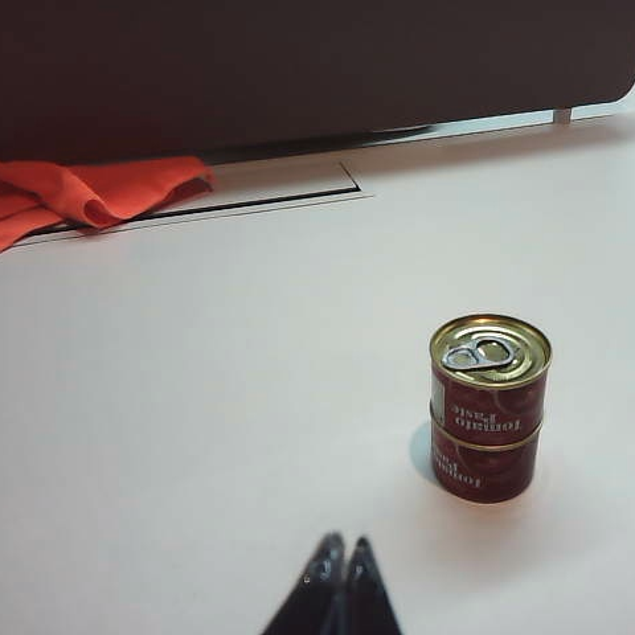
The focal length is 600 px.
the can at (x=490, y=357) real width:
1.9 inches
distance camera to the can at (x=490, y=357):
10.3 inches
